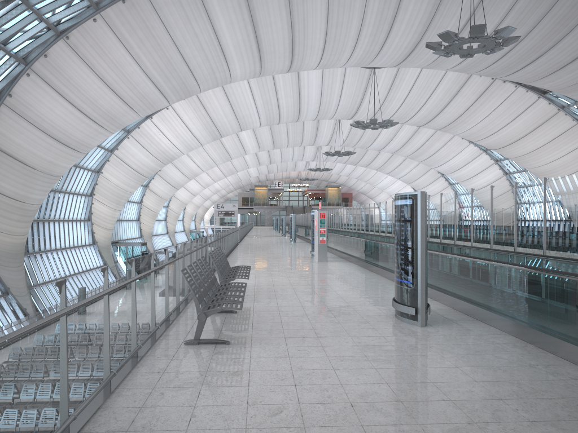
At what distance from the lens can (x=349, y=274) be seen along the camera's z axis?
534 inches

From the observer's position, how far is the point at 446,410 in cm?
389

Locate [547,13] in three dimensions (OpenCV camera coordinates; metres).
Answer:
(13.81, -10.88, 26.77)

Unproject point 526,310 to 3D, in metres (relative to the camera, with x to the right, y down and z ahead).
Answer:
(2.97, 1.17, 6.25)

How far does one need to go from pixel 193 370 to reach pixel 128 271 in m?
1.25

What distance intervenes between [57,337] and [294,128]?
199ft

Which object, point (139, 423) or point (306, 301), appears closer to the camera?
point (139, 423)

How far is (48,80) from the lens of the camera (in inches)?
989

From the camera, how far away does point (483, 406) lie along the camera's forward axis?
3.97 m

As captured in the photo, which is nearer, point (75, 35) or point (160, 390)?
point (160, 390)

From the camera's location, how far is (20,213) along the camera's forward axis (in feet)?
96.6

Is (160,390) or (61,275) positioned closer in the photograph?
(160,390)

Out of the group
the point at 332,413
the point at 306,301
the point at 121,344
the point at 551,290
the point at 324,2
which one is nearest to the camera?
the point at 332,413

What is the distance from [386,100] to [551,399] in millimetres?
44289

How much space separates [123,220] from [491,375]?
56.6m

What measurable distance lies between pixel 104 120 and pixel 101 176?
16356mm

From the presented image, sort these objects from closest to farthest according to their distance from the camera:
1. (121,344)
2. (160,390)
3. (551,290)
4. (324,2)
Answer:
(160,390) < (121,344) < (551,290) < (324,2)

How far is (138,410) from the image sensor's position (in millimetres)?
3890

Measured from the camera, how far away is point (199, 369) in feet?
16.3

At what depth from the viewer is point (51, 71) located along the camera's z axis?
2483 centimetres

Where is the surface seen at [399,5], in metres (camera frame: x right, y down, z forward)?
(5.89, -11.19, 26.57)

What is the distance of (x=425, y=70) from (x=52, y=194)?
103 feet

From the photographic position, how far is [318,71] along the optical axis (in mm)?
42172
